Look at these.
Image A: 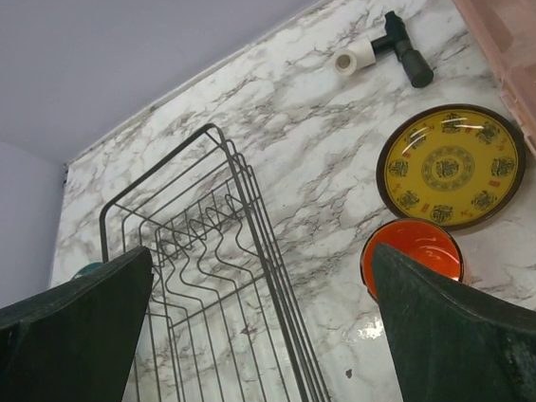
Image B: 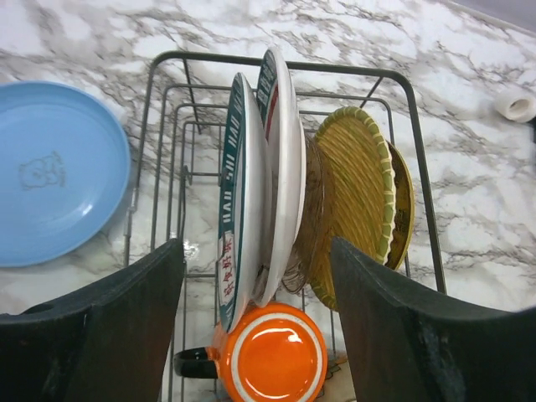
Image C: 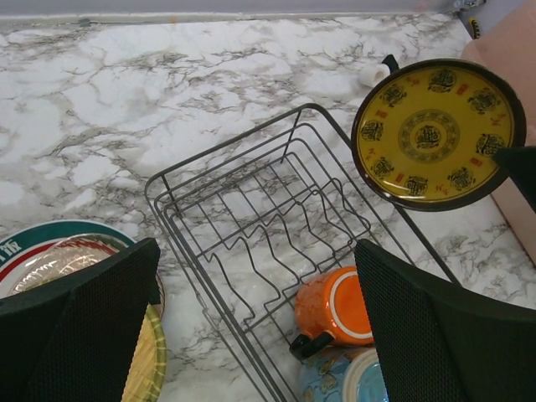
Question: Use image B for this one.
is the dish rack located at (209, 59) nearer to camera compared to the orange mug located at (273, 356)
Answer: No

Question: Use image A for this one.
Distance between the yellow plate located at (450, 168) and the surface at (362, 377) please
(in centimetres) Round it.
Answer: Around 25 cm

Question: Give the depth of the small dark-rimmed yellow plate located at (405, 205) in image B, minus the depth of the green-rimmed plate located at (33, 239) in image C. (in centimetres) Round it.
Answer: -10 cm

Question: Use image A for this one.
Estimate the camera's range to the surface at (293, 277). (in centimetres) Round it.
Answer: Around 48 cm

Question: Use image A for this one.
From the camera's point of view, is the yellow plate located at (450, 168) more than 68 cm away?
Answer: No

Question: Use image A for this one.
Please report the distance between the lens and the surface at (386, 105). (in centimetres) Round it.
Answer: Around 49 cm

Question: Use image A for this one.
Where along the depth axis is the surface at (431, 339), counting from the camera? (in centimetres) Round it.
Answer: Around 9 cm

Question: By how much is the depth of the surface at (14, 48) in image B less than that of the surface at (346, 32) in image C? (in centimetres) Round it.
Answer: 27 cm

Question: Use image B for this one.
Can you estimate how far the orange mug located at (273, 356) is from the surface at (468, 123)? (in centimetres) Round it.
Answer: Around 43 cm

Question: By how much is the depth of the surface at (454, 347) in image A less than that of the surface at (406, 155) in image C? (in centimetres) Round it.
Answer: 27 cm

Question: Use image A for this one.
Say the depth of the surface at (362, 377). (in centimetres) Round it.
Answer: Around 39 cm

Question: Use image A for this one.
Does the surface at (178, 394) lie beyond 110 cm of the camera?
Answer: No

